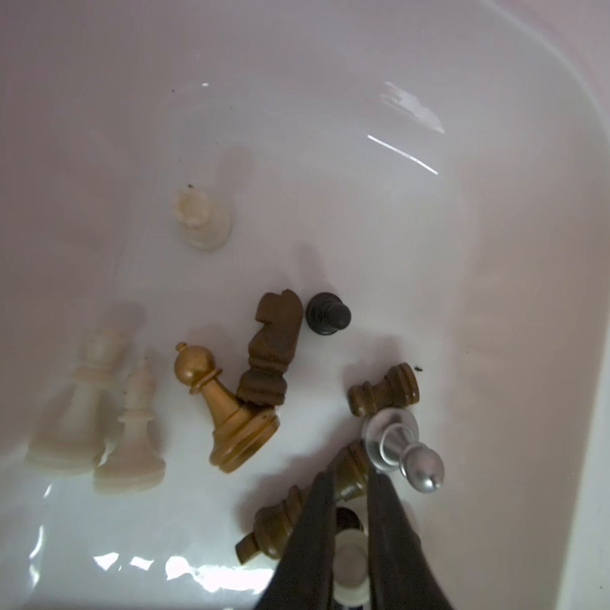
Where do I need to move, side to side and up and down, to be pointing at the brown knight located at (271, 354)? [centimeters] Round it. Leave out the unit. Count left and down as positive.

+3, -2

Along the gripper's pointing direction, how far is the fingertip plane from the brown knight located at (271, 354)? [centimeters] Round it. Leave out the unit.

4

